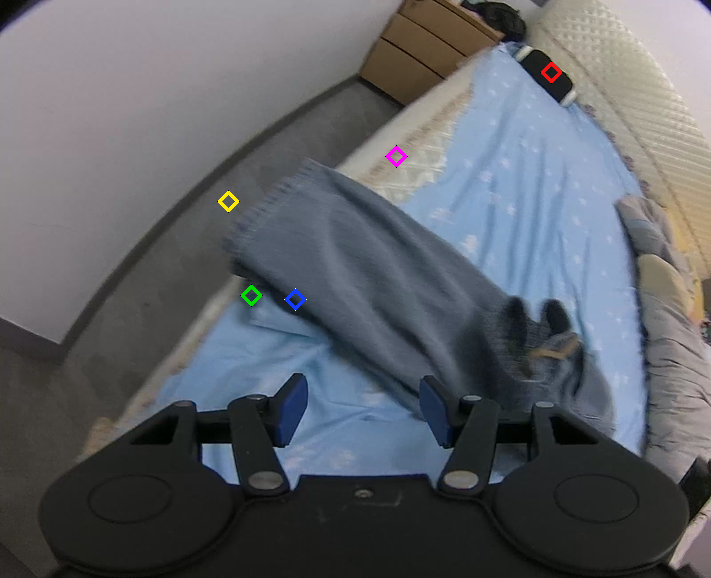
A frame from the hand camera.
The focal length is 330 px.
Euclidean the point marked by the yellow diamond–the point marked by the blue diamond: 76.2 centimetres
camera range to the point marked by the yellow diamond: 89.9 centimetres
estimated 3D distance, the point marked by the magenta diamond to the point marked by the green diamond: 31.1 centimetres
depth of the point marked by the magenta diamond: 47.0 centimetres
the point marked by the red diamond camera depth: 86.1 centimetres
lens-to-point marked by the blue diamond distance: 29.1 centimetres
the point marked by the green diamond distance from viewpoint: 31.4 centimetres
